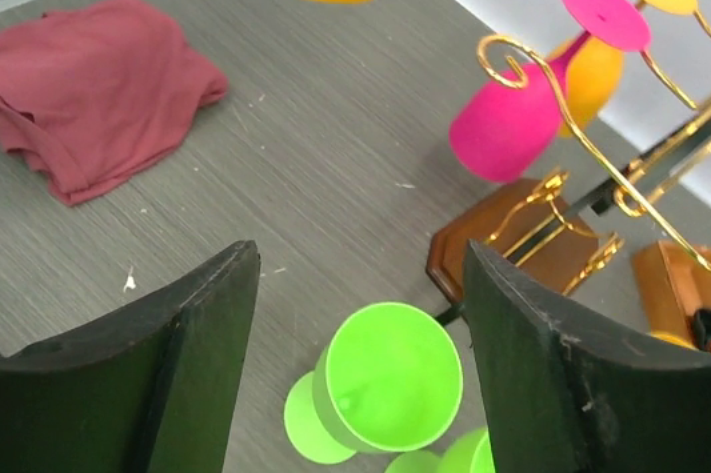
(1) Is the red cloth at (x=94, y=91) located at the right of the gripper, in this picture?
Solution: no
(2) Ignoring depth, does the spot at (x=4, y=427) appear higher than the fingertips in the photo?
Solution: no
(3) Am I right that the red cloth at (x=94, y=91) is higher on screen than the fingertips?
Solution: yes
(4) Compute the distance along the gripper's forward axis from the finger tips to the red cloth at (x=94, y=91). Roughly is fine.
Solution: approx. 12 inches
